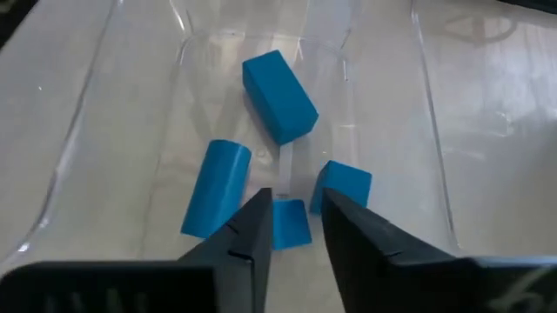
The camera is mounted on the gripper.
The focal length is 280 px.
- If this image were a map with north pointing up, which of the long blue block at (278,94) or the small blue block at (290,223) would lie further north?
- The long blue block
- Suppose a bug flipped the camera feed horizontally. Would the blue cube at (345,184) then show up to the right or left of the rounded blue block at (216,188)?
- Left
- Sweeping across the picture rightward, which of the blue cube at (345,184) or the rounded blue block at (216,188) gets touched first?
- The rounded blue block
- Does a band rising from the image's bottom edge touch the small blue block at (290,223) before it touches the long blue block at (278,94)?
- Yes
